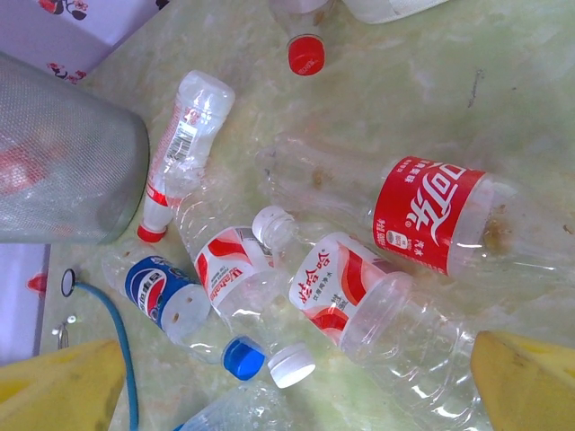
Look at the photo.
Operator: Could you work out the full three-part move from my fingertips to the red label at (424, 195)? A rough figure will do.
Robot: The fingertips need to go 0.07 m right, 0.00 m up and 0.10 m forward.
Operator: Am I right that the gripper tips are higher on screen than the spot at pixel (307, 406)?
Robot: Yes.
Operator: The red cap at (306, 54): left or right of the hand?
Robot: Right.
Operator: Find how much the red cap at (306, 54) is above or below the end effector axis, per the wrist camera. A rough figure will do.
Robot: Looks like 0.07 m up.
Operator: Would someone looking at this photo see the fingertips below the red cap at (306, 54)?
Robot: Yes.
